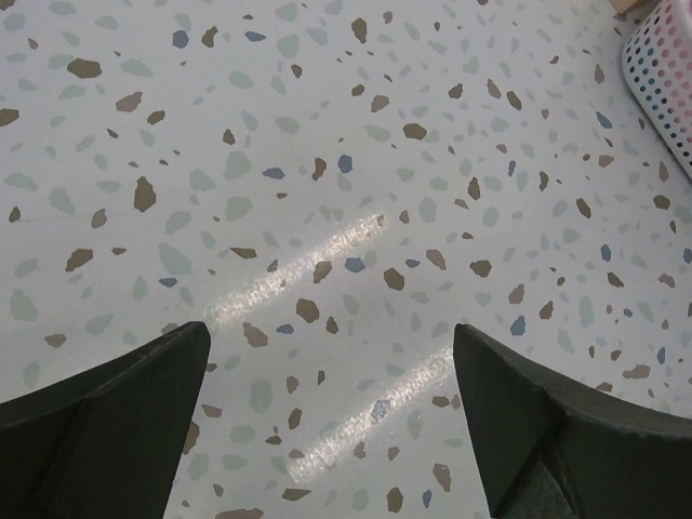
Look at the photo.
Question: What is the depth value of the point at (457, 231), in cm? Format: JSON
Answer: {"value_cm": 34.8}

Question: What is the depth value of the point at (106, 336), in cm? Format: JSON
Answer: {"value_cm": 26.6}

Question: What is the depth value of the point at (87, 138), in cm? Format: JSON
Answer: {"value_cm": 28.7}

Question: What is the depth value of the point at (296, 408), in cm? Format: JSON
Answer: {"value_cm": 28.7}

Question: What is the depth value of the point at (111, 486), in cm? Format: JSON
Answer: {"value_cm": 8.8}

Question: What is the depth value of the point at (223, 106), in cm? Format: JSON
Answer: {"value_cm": 31.7}

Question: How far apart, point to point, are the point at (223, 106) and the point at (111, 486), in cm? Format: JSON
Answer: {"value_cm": 28.7}

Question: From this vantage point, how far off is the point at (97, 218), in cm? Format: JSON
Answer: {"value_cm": 27.8}

